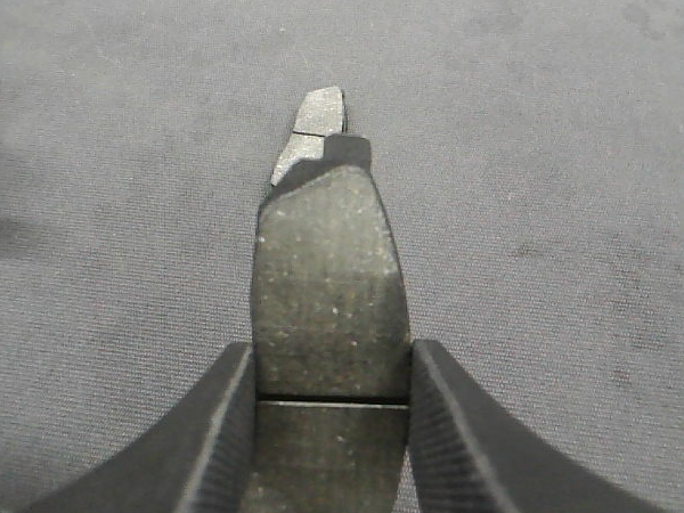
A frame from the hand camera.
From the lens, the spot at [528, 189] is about 35 centimetres away.
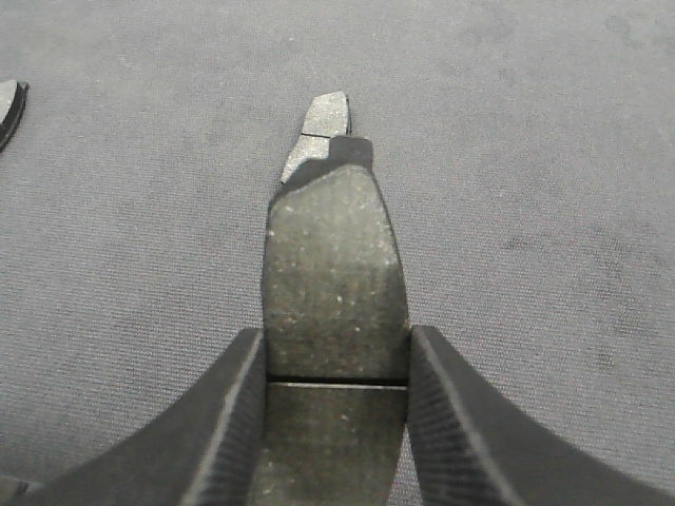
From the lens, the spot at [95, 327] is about 31 centimetres away.
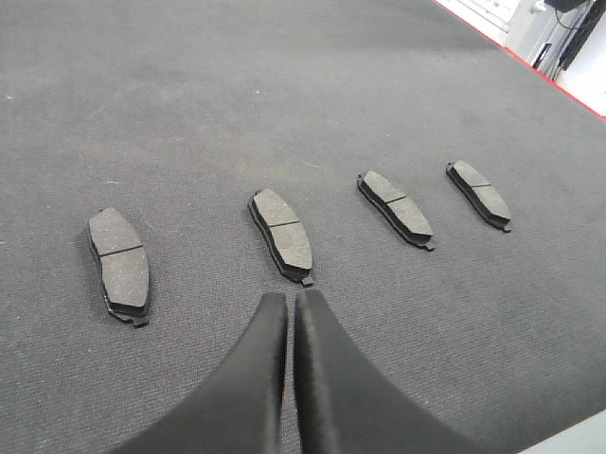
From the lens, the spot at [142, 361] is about 31 centimetres away.
